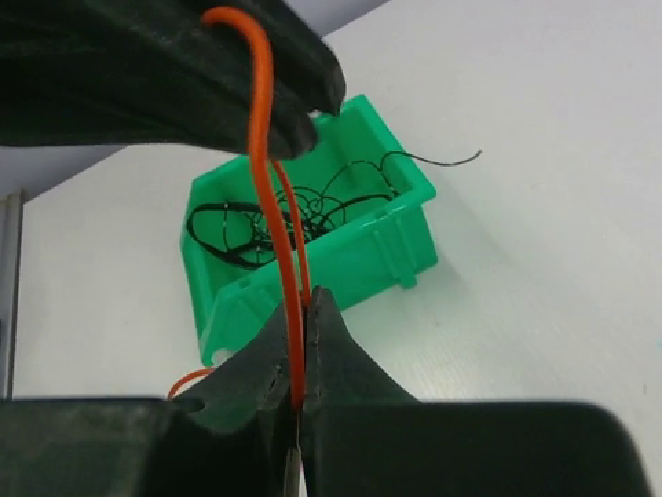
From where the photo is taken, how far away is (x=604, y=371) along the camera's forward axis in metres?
0.298

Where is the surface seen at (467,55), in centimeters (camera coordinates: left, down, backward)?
(-13.0, -18.4, -51.2)

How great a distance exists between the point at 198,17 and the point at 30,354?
463 mm

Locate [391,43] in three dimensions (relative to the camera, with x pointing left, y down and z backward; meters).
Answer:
(-0.064, -0.217, -0.569)

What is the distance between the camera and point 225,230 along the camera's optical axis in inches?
16.19

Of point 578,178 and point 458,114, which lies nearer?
point 578,178

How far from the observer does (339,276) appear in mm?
347

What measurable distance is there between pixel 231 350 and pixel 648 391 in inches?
9.72

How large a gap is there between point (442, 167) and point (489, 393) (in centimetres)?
19.1

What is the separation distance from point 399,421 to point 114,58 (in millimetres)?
74

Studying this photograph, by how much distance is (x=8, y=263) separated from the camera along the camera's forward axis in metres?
0.553

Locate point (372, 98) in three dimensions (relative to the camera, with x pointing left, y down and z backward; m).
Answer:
(-0.040, -0.145, -0.520)

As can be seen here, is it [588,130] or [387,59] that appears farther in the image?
[387,59]

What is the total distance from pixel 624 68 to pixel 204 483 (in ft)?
1.612

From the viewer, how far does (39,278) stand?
52.6cm

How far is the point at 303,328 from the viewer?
0.113 meters

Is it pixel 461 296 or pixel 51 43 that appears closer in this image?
pixel 51 43

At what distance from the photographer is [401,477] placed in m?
0.031

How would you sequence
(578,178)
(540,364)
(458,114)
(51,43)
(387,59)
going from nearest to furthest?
(51,43) → (540,364) → (578,178) → (458,114) → (387,59)

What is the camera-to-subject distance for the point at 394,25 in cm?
58.8

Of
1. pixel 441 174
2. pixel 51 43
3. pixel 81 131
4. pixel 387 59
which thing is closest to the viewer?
pixel 51 43

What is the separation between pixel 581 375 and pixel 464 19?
39.4 cm

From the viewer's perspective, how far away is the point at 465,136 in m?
0.446
